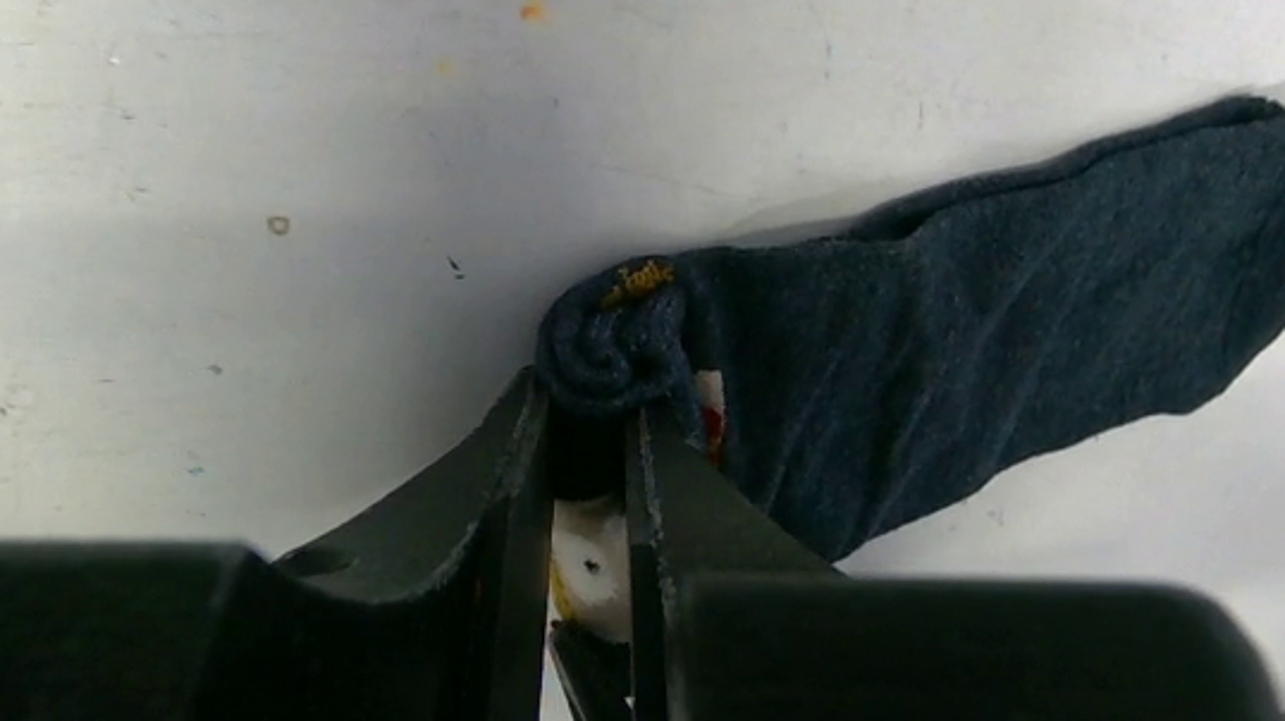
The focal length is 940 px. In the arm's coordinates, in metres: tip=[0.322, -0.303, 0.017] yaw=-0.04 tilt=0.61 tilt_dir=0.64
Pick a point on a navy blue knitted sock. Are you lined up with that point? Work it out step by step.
Navy blue knitted sock: at (1021, 321)
Going straight down, the gripper lands at: (594, 391)
Offset right in the picture ≈ 0.096 m
Offset up in the picture ≈ -0.012 m (measured in the arm's xy plane; from this camera angle, the point appears above the landing spot)
Picture right, in the arm's axes = (cos(yaw), sin(yaw)) = (cos(-0.04), sin(-0.04)) = (0.999, -0.040)
Picture up, in the arm's axes = (-sin(yaw), cos(yaw)) = (0.040, 0.999)
Move = offset right × picture right + offset up × picture up = 0.096 × (0.999, -0.040) + (-0.012) × (0.040, 0.999) = (0.095, -0.016) m
Goal = tip + move = (0.322, -0.303) + (0.095, -0.016) = (0.417, -0.319) m
Distance to move = √(0.095² + (-0.016)²) = 0.096 m
Lined up (within 0.02 m)? 0.096 ≥ 0.02, so no
